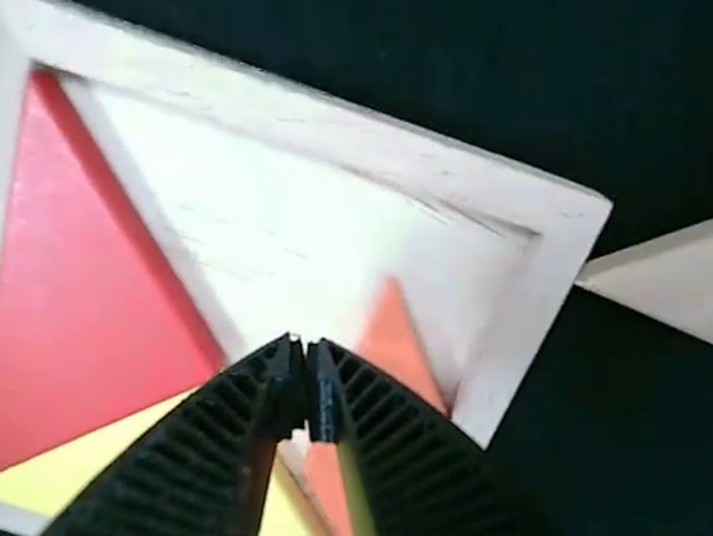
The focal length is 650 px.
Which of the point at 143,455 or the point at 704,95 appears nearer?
the point at 143,455

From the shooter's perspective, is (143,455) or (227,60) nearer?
(143,455)

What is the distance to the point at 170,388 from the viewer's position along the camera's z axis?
0.485 feet

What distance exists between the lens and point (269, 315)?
14.4cm

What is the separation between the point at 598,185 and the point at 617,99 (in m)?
0.02

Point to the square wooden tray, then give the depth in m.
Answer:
[299, 124], 0.127 m

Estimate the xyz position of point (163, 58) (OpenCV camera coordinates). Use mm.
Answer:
(-36, -39, 124)

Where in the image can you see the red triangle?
[80, 296]

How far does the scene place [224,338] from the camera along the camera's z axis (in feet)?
0.48

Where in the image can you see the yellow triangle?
[95,459]

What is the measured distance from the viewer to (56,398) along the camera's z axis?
0.496ft

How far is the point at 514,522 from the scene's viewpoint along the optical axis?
8.6cm

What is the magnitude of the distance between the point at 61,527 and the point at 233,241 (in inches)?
2.66

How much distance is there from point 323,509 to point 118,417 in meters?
0.05

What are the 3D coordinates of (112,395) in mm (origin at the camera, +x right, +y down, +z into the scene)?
(-55, 29, 150)

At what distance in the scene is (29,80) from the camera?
12.7 centimetres

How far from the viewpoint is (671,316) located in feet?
0.45

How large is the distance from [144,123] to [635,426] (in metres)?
0.12

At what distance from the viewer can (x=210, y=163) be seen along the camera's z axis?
133 millimetres
